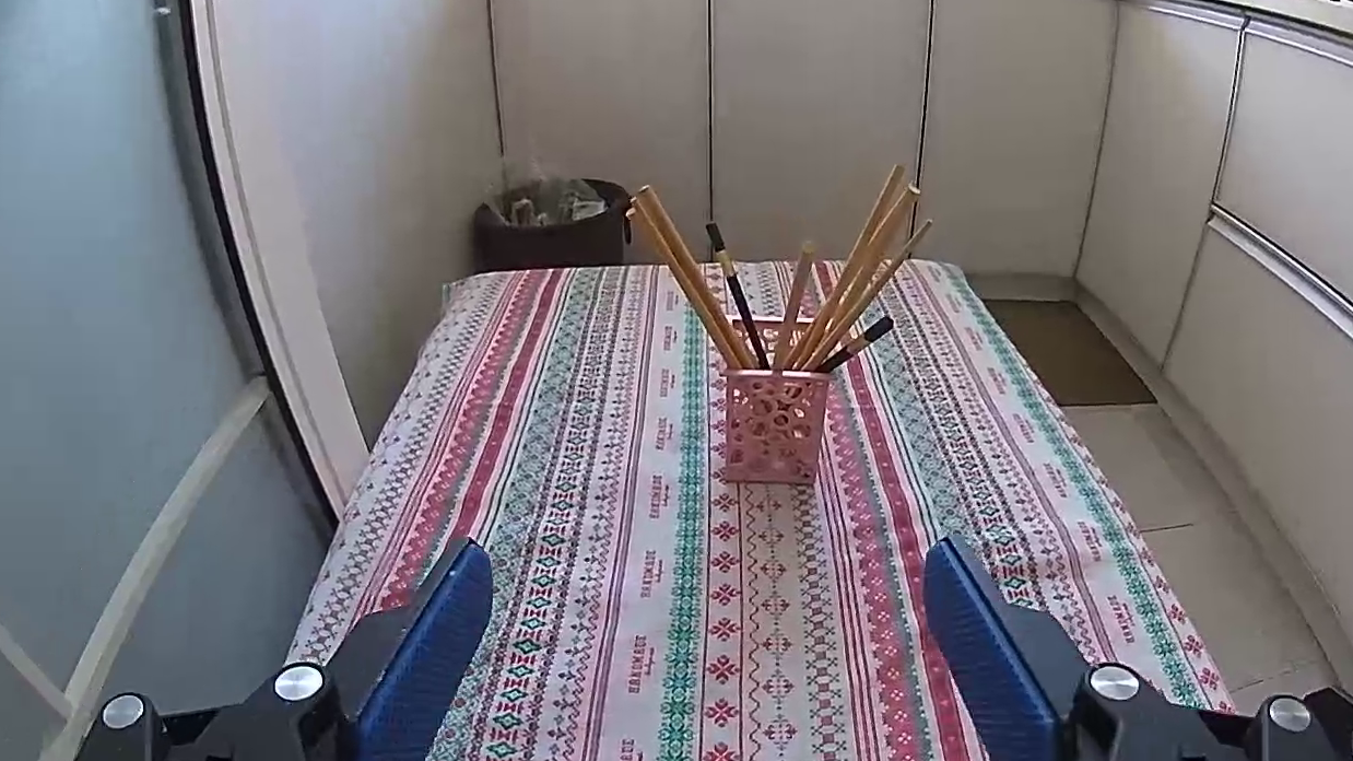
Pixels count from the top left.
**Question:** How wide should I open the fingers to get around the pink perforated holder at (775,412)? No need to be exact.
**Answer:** approx. 68 millimeters

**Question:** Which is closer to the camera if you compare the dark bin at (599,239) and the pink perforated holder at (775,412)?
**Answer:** the pink perforated holder

